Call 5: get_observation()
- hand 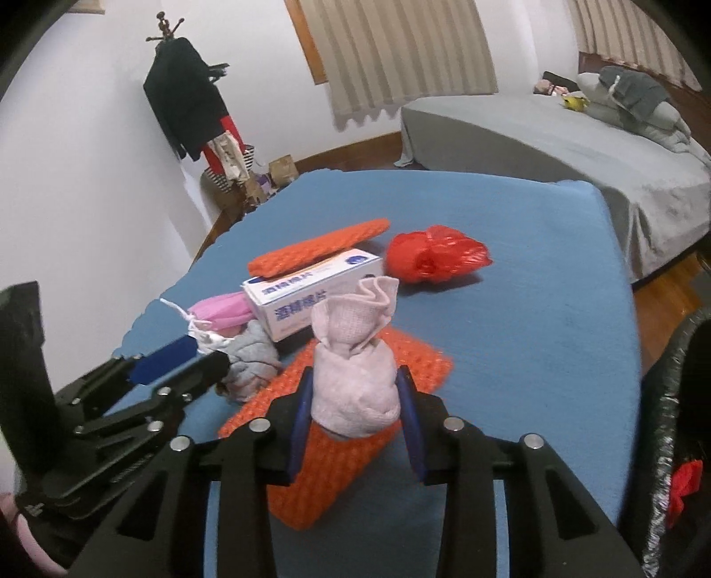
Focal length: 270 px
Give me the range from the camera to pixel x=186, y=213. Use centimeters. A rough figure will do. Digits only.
132
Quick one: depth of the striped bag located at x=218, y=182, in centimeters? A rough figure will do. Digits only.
156
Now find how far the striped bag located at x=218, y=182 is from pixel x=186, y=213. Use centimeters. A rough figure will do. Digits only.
37
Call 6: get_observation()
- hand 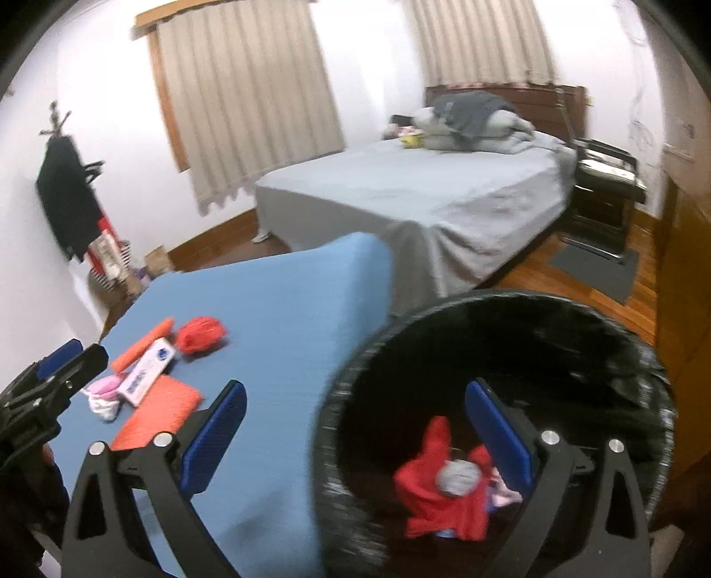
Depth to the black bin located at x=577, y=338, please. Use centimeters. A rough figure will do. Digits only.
23
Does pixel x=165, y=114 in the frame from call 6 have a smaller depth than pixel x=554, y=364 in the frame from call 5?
Nope
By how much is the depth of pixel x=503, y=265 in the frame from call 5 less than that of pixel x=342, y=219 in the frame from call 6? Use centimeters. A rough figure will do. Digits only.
78
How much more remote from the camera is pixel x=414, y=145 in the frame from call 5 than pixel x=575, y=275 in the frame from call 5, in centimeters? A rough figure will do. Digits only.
151
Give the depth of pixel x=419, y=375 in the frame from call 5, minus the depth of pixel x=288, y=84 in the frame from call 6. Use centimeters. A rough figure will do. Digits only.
-178
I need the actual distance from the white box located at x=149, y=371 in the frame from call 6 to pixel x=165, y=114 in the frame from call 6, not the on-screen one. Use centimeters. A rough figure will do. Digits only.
250
